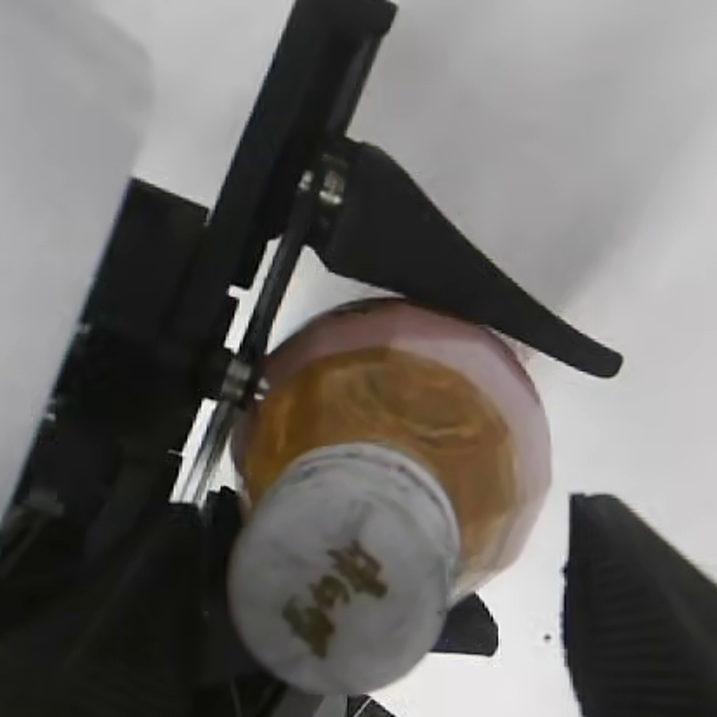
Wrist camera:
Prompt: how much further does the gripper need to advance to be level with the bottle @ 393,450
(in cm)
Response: About 1.4 cm.

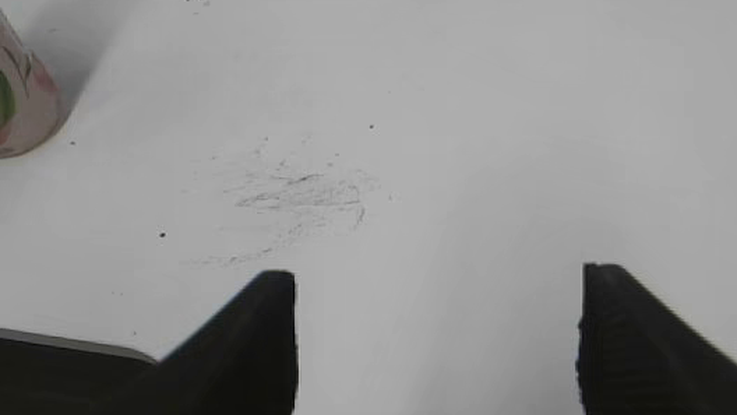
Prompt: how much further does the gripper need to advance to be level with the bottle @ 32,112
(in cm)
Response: About 28.9 cm.

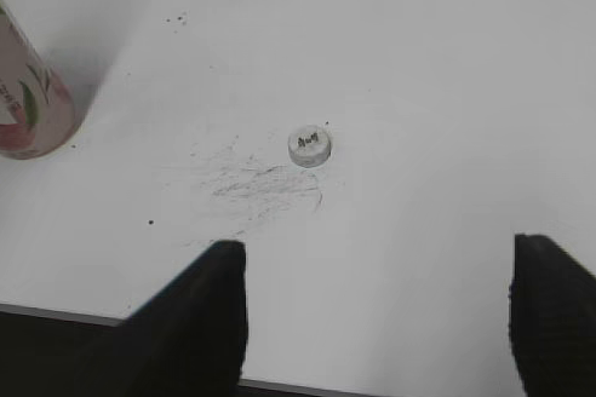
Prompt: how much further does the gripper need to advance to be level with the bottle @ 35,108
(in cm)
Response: About 28.9 cm.

